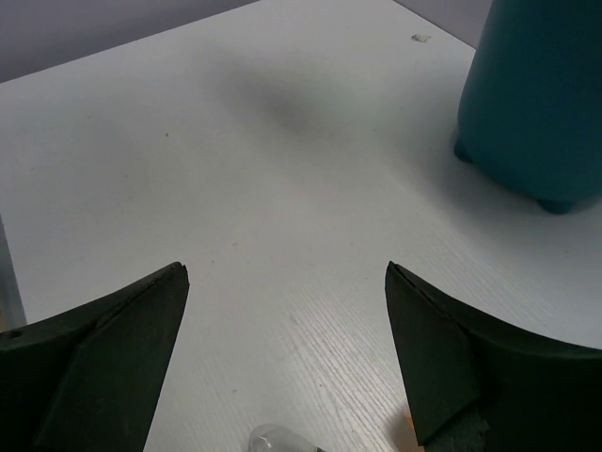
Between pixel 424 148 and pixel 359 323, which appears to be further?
pixel 424 148

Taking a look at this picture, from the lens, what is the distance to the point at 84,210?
41.5 centimetres

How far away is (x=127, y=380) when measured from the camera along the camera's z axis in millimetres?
98

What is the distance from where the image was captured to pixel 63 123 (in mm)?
501

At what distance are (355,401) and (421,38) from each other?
573 mm

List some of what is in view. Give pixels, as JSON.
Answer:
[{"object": "dark label", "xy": [320, 450]}]

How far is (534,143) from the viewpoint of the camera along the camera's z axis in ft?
1.130

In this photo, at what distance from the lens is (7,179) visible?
444 millimetres

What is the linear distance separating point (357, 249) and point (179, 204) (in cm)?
20.6

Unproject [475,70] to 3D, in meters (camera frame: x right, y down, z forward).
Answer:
(0.182, -0.169, 0.382)

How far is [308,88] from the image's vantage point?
1.757ft

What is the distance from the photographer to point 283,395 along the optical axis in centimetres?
30.4

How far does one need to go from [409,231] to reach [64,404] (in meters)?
0.362

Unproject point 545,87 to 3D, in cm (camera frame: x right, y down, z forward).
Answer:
(20.4, -12.1, 30.4)

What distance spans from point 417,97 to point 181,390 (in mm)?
468

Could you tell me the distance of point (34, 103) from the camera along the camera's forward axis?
1.729ft

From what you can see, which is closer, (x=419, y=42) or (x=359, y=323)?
(x=359, y=323)

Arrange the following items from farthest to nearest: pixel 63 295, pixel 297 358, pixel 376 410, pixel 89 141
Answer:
pixel 89 141
pixel 63 295
pixel 297 358
pixel 376 410
